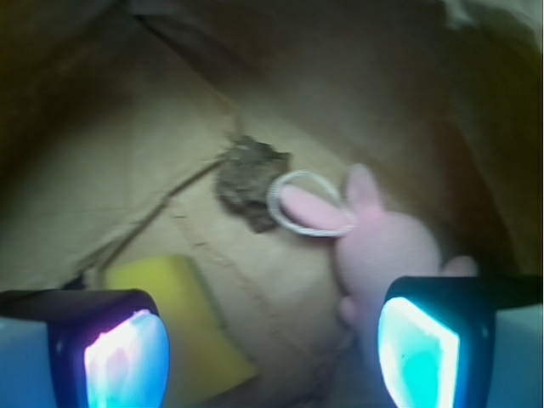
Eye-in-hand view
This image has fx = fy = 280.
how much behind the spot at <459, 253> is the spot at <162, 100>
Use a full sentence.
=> In this image, the spot at <162, 100> is behind the spot at <459, 253> by roughly 20mm.
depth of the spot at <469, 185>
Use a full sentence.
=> The camera depth at the spot at <469, 185> is 107mm.
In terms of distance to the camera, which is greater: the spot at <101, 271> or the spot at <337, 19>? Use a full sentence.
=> As for the spot at <101, 271> and the spot at <337, 19>, the farther away is the spot at <101, 271>.
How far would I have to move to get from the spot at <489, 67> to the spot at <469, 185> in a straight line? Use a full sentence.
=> The 3D distance between the spot at <489, 67> and the spot at <469, 185> comes to 53mm.
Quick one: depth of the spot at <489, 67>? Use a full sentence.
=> By my estimate, the spot at <489, 67> is 69mm from the camera.
